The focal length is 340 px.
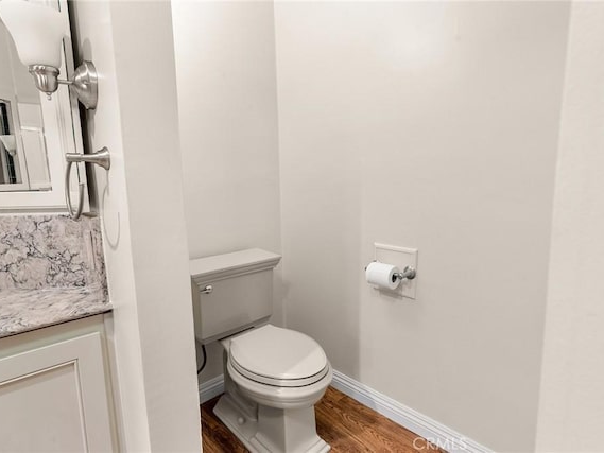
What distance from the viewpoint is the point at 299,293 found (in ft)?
6.65

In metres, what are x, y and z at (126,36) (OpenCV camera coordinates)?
(-0.34, -0.37, 0.67)

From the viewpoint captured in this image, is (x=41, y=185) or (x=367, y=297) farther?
(x=367, y=297)

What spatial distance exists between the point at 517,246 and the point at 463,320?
1.19 ft

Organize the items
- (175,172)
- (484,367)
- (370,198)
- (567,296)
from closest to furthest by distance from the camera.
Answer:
(567,296) → (175,172) → (484,367) → (370,198)

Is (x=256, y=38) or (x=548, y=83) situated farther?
(x=256, y=38)

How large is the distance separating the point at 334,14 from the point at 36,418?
74.2 inches

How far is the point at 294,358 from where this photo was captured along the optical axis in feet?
4.64

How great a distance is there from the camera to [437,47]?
1.29m

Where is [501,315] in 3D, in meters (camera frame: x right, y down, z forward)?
(0.72, 0.32, 1.23)

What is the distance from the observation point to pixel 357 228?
167 centimetres

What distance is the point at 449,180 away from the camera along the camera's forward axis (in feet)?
4.34

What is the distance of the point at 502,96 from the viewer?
3.79 feet

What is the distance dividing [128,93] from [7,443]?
97 cm

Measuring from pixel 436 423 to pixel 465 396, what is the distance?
0.21 m

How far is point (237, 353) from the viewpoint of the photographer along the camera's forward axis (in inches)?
57.2

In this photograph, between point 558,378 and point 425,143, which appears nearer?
point 558,378

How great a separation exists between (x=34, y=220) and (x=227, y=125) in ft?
3.06

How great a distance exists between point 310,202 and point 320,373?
0.89 metres

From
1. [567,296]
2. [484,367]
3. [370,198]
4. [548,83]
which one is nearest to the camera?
[567,296]

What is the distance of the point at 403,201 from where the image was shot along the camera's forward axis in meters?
1.47

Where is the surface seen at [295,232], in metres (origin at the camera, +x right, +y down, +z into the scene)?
(-0.04, 0.04, 1.99)

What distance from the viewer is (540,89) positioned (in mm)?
1073
